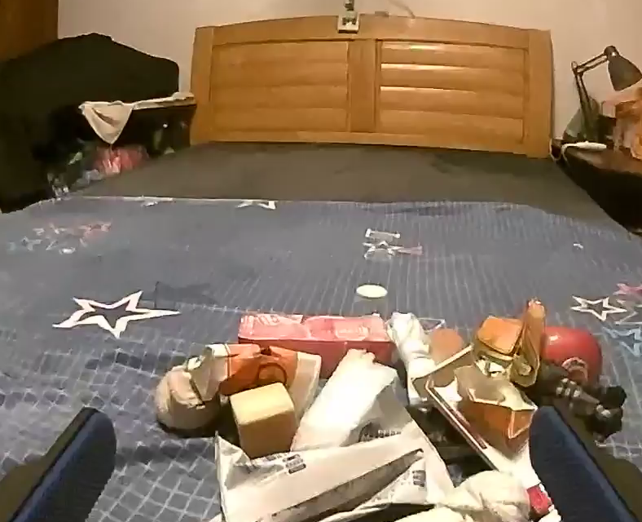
In this image, the depth of the spot at (228,255) is roughly 2.5 feet.
Taking depth into account, the spot at (228,255) and the spot at (413,190) are 2.1 feet apart.
Of the two, the spot at (103,232) and the spot at (413,190), the one nearest the camera is the spot at (103,232).
The spot at (90,8) lies at a distance from the spot at (84,296) of about 7.1 feet.
From where the picture was taken, the spot at (205,83) is about 6.8 feet away.
